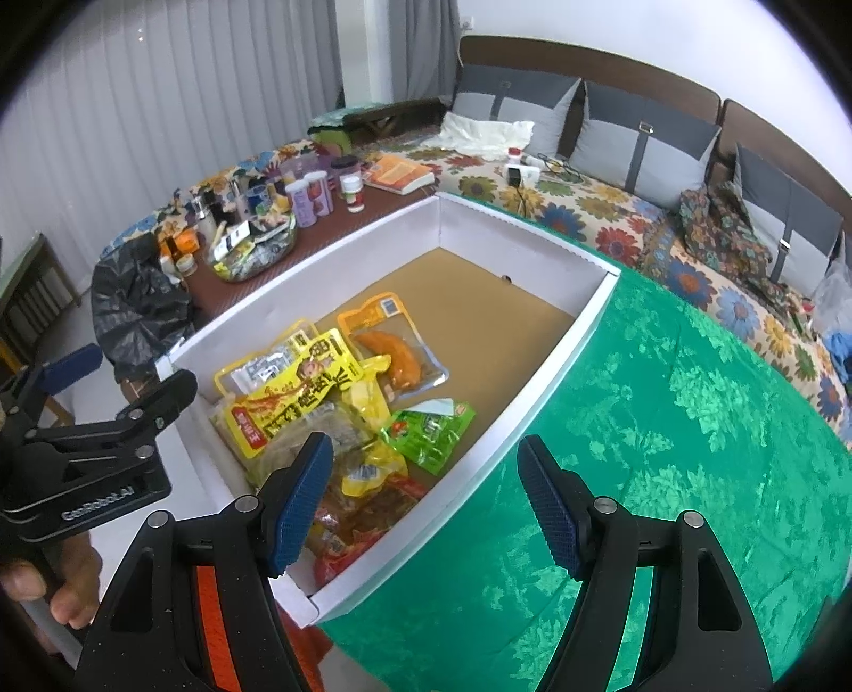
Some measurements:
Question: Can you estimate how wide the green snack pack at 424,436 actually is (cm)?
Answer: My estimate is 6.7 centimetres.

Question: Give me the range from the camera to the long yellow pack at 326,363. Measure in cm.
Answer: Maybe 35.9 centimetres.

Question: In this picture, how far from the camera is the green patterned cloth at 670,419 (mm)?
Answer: Roughly 333 millimetres from the viewpoint.

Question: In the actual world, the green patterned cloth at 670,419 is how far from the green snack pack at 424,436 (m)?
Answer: 0.323 metres or so.

